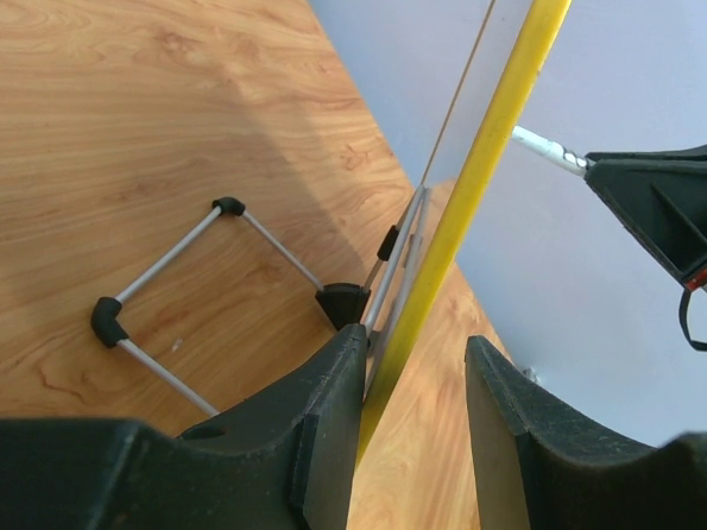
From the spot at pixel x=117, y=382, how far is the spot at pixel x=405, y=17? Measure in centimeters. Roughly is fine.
68
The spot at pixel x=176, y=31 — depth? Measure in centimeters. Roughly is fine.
43
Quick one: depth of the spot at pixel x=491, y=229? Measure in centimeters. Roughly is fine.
79
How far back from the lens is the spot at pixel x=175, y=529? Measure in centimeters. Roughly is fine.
4
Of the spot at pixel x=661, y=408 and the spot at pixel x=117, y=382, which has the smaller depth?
spot at pixel x=117, y=382
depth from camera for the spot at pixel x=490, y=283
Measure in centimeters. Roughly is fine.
82
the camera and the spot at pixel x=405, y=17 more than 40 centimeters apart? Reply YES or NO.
YES.
